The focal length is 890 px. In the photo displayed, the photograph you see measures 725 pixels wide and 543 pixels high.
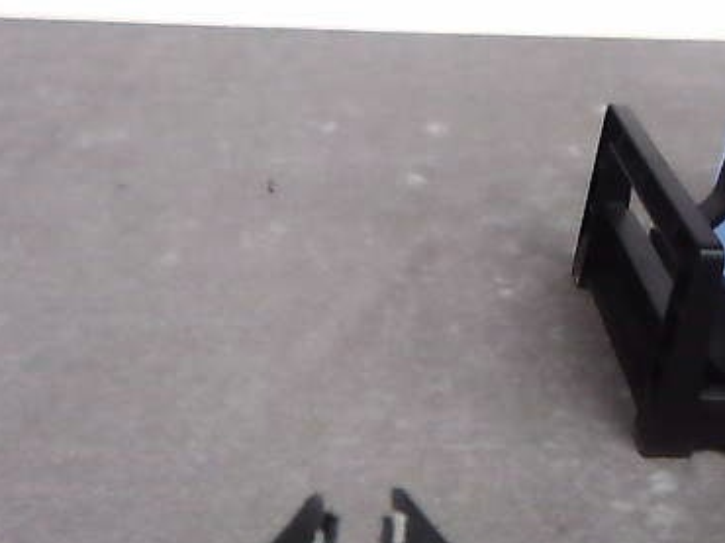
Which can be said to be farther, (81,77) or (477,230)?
(81,77)

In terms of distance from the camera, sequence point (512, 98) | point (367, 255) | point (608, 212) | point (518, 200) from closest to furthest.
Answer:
1. point (608, 212)
2. point (367, 255)
3. point (518, 200)
4. point (512, 98)

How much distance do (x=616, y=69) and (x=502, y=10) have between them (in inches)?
4.43

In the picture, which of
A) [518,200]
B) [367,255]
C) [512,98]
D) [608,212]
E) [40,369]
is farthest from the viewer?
[512,98]

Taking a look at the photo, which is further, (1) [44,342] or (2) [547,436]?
(1) [44,342]

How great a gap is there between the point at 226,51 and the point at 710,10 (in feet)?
1.25

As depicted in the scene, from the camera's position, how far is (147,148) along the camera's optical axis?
20.08 inches

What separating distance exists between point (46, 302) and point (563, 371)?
0.21 meters

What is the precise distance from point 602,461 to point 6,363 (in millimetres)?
219

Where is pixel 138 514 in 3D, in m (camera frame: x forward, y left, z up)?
(0.271, 0.069, -0.075)

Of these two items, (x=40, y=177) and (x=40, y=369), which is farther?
(x=40, y=177)

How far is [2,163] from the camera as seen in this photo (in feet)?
1.59

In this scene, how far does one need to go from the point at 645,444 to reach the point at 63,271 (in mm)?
252

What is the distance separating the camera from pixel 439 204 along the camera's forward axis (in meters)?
0.46

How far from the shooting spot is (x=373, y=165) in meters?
0.50

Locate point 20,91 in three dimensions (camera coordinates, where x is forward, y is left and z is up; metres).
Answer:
(0.580, 0.220, 0.116)

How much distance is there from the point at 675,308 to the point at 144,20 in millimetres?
558

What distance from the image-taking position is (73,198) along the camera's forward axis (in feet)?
1.48

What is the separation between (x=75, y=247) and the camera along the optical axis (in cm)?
41.0

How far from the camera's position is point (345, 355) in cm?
34.5

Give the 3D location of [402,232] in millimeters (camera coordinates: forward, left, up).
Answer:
(434, -20, 19)

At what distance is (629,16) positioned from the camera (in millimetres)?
719

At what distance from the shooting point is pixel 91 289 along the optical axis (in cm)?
38.0
